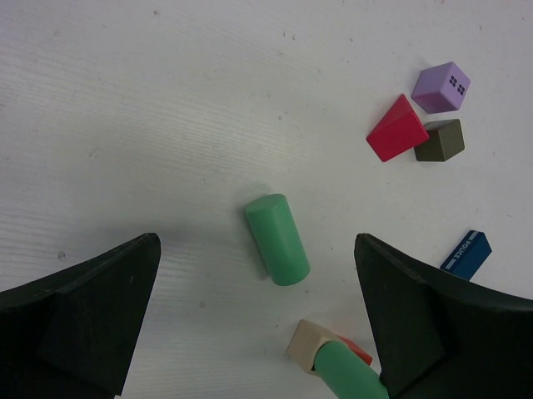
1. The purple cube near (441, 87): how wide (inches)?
My estimate is 1.6 in.
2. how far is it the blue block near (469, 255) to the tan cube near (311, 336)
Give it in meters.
I'd say 0.197 m.
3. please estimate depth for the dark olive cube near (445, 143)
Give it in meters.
Depth: 0.273 m.
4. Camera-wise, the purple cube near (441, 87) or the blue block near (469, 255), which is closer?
The purple cube, it seems.
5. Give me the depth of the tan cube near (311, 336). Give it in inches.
About 9.7 in from the camera.
